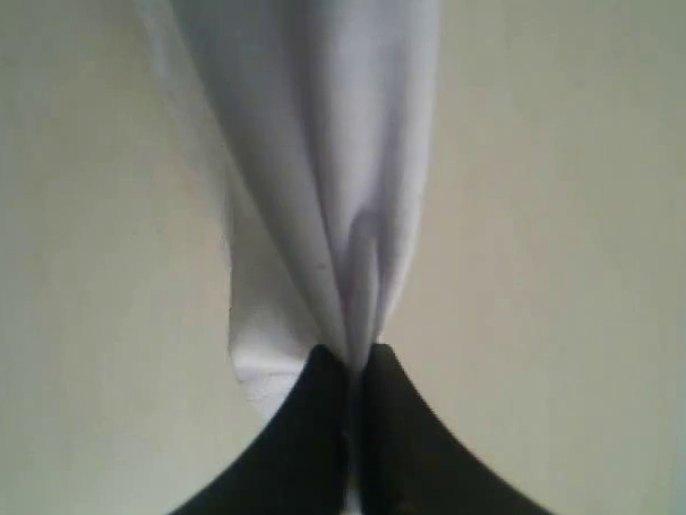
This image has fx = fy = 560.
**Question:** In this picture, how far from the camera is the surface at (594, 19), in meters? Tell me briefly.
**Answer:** The camera is separated from the surface at (594, 19) by 0.390 m.

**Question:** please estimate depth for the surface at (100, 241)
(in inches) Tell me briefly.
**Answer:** The range from the camera to the surface at (100, 241) is 11.4 in.

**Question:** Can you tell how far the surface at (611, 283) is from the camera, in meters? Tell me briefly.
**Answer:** The surface at (611, 283) lies at roughly 0.463 m from the camera.

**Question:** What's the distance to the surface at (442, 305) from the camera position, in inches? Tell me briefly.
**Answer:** From the lens, the surface at (442, 305) is about 15.5 in away.

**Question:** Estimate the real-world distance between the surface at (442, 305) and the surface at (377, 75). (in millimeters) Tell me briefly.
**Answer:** As the crow flies, the surface at (442, 305) to the surface at (377, 75) is 165 mm.

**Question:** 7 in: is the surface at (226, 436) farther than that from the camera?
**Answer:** Yes

